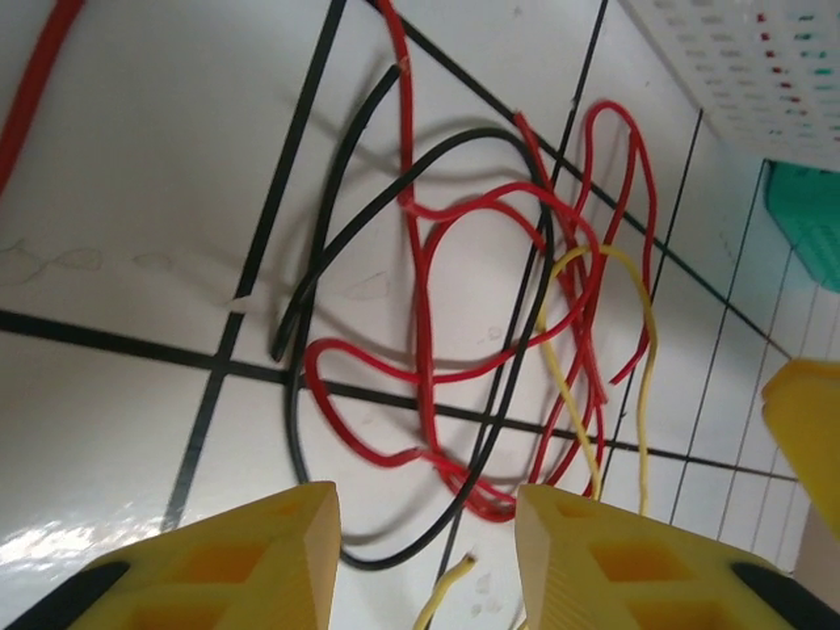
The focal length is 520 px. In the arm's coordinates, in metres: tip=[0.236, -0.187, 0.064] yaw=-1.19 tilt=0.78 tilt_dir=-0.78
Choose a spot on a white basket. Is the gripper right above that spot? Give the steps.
White basket: pixel (756, 62)
Where the gripper would land: (281, 422)
Gap right in the picture ≈ 0.177 m
Gap up in the picture ≈ 0.112 m
Picture right, in the arm's axes = (cos(yaw), sin(yaw)) = (cos(-1.19), sin(-1.19)) = (0.372, -0.928)
Picture up, in the arm's axes = (-sin(yaw), cos(yaw)) = (0.928, 0.372)
Move = gap right × picture right + gap up × picture up = 0.177 × (0.372, -0.928) + 0.112 × (0.928, 0.372) = (0.170, -0.123) m
Target = tip + move = (0.236, -0.187) + (0.170, -0.123) = (0.406, -0.310) m
Length of the move = √(0.170² + (-0.123)²) = 0.210 m
Lined up (within 0.02 m)? 0.210 ≥ 0.02, so no
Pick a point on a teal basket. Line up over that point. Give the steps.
Teal basket: pixel (803, 196)
Where the gripper would land: (281, 422)
Gap right in the picture ≈ 0.339 m
Gap up in the picture ≈ 0.068 m
Picture right, in the arm's axes = (cos(yaw), sin(yaw)) = (cos(-1.19), sin(-1.19)) = (0.372, -0.928)
Picture up, in the arm's axes = (-sin(yaw), cos(yaw)) = (0.928, 0.372)
Move = gap right × picture right + gap up × picture up = 0.339 × (0.372, -0.928) + 0.068 × (0.928, 0.372) = (0.189, -0.289) m
Target = tip + move = (0.236, -0.187) + (0.189, -0.289) = (0.425, -0.476) m
Length of the move = √(0.189² + (-0.289)²) = 0.345 m
Lined up before moving (within 0.02 m)? 0.345 ≥ 0.02, so no
